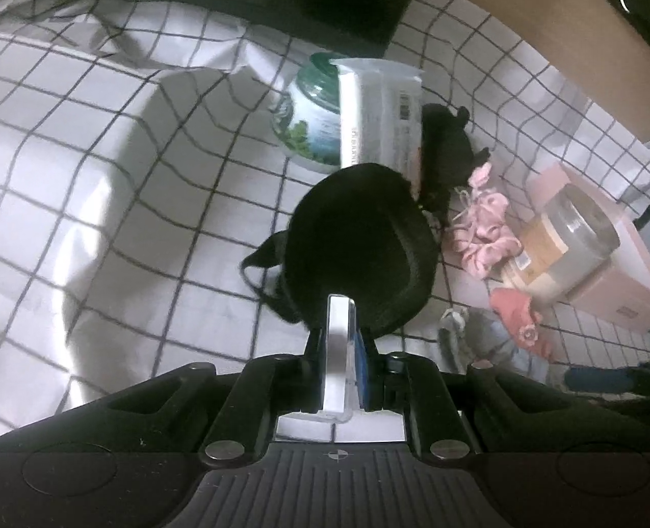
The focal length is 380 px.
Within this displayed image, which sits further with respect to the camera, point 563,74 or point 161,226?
point 563,74

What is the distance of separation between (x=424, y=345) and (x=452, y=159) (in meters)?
0.17

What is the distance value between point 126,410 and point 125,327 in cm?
12.1

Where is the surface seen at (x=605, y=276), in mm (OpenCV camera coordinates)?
(280, 16, 308)

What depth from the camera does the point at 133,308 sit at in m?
0.18

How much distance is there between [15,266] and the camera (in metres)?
0.16

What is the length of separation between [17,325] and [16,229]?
0.187 ft

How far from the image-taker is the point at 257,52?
0.33 m

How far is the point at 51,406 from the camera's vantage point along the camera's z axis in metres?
0.14

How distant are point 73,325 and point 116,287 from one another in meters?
0.03

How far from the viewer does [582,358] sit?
0.31 metres

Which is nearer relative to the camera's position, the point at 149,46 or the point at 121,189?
the point at 121,189

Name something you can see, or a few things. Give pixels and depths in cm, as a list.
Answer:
- white cloth (80, 164): 18.1 cm

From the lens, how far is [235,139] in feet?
0.96

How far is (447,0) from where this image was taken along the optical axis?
322 mm

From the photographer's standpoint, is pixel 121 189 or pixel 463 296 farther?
pixel 463 296

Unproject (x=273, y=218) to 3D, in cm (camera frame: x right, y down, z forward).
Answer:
(-3.6, -3.2, 26.3)

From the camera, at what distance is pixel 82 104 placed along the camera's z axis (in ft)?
0.65
